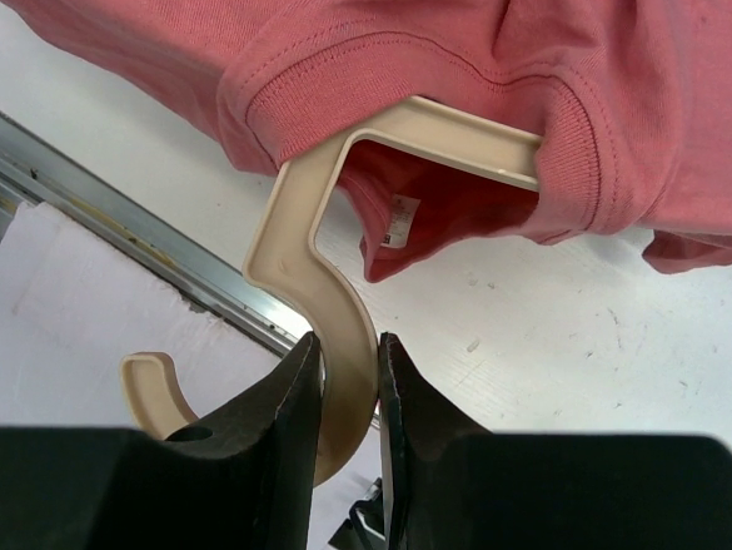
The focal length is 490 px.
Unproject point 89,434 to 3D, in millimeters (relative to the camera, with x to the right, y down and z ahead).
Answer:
(-19, 11, 34)

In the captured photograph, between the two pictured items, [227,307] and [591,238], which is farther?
[227,307]

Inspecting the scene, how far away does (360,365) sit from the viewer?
0.446 feet

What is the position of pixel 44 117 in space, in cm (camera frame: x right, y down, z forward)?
(-26.1, -12.8, 40.0)

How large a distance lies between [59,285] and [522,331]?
0.39 meters

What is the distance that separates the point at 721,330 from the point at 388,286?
27.5cm

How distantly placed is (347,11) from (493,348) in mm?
331

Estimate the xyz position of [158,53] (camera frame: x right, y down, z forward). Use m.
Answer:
(-0.058, -0.062, 0.138)

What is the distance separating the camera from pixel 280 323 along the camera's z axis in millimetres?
416

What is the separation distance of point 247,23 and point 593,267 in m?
0.34

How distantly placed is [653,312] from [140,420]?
1.278 feet

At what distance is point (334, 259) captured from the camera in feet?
1.32

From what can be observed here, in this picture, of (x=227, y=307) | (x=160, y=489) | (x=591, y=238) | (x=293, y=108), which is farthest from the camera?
(x=227, y=307)

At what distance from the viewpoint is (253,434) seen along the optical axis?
0.07 m

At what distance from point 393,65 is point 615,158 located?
2.32 inches

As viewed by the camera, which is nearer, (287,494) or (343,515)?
(287,494)

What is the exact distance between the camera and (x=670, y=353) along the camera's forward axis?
39.6 cm

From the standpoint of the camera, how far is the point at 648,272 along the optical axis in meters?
0.39

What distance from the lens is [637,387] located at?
0.40 meters

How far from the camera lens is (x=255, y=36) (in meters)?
0.12

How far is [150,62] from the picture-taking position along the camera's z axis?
0.474ft

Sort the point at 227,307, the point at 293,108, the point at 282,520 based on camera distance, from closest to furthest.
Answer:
the point at 282,520, the point at 293,108, the point at 227,307

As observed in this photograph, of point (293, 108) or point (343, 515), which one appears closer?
point (293, 108)
